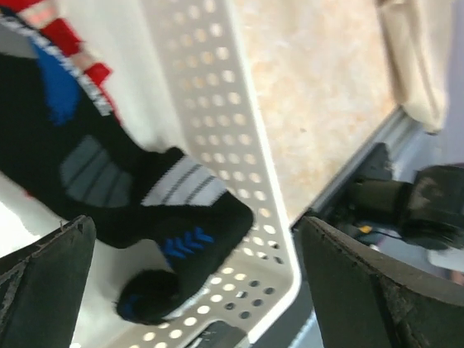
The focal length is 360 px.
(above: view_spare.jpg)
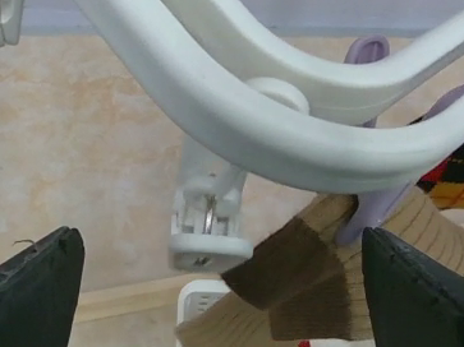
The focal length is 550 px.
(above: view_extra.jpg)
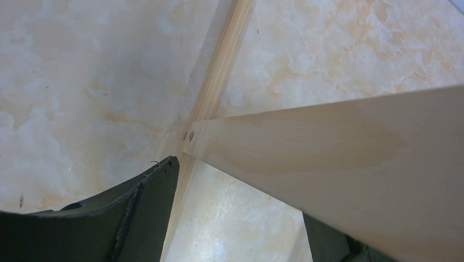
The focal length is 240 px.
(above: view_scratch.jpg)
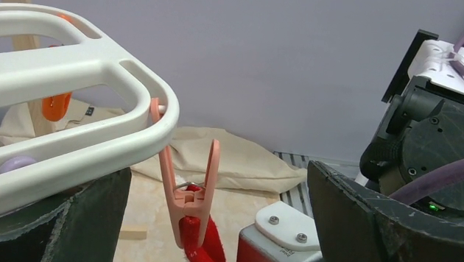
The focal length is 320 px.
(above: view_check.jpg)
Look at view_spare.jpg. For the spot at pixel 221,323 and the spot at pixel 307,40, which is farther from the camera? spot at pixel 307,40
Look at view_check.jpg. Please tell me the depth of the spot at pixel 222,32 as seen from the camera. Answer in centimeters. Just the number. 64.1
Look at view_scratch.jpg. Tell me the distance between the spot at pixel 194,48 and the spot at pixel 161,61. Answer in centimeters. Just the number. 3.1
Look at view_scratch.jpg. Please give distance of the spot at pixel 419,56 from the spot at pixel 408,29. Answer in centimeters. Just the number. 4.0
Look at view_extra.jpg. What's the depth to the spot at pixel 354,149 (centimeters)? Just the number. 9.9
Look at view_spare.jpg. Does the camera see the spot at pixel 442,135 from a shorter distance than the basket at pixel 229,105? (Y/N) N
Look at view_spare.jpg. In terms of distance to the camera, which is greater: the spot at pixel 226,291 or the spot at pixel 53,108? spot at pixel 226,291
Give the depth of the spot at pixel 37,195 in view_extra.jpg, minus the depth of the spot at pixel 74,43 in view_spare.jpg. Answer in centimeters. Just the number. 35.4
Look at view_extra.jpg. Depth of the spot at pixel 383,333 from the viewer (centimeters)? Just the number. 12.9
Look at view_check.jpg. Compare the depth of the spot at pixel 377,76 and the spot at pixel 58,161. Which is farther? spot at pixel 377,76
